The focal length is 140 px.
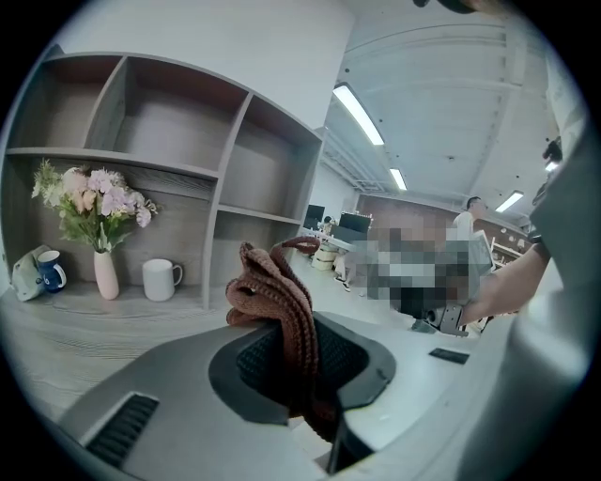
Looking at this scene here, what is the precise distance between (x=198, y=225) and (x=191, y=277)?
17.1 centimetres

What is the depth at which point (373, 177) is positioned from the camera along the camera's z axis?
4005 mm

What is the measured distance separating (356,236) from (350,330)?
2.584 meters

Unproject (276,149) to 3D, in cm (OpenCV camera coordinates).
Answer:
(-8.6, -31.6, 44.1)

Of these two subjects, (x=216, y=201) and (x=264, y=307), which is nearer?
(x=264, y=307)

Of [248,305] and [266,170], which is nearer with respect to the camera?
[248,305]

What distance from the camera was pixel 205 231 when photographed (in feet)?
1.079

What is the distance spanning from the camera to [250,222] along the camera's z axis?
0.469m

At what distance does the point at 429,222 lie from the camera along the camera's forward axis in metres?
3.332

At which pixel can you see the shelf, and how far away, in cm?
[222, 236], 41.7 cm

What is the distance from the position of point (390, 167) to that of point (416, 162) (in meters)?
0.723

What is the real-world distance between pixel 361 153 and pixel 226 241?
376.5cm

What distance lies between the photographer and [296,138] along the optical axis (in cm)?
41.6

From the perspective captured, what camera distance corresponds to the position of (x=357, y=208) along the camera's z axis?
16.444 feet

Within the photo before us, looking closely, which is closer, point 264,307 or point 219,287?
point 264,307

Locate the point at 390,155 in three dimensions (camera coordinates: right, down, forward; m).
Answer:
(2.062, -1.971, 2.682)

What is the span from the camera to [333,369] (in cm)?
7.2

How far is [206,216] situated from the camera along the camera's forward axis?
1.213 ft

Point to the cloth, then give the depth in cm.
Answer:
(276, 301), 8.8 cm
